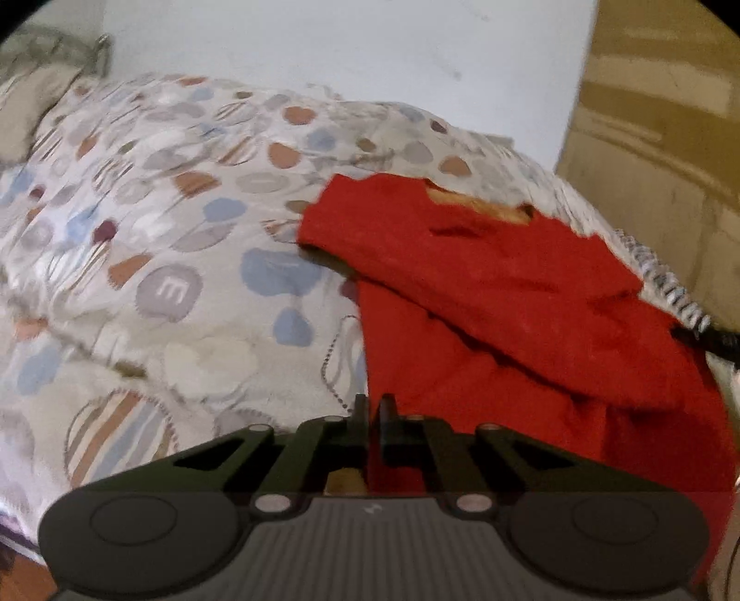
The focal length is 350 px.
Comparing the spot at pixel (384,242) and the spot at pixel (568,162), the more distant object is the spot at pixel (568,162).
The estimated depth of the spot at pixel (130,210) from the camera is thirty-one centimetres.
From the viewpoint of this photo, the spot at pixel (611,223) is one hundred seven centimetres away.
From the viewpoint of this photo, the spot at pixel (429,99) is one hundred twenty-six centimetres away.
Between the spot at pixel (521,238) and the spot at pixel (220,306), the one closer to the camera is the spot at pixel (220,306).
